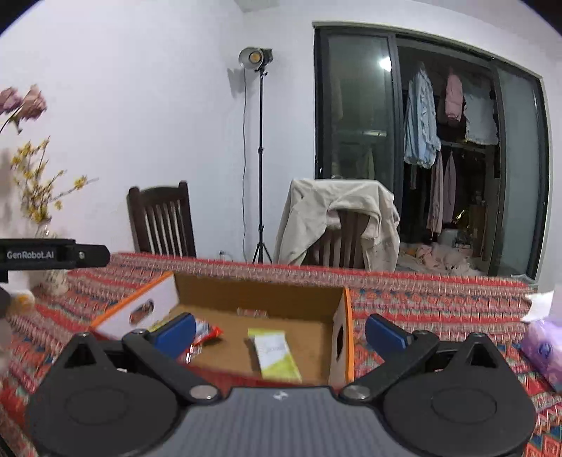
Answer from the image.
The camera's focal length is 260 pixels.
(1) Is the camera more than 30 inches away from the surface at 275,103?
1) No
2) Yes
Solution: 2) Yes
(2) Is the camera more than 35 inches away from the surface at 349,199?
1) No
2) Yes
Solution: 2) Yes
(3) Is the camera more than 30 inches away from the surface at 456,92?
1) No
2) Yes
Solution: 2) Yes
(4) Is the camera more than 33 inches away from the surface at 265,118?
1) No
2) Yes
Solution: 2) Yes
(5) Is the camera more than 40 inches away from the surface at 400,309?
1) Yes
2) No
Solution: 2) No
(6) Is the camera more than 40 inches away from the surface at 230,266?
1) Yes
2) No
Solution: 2) No
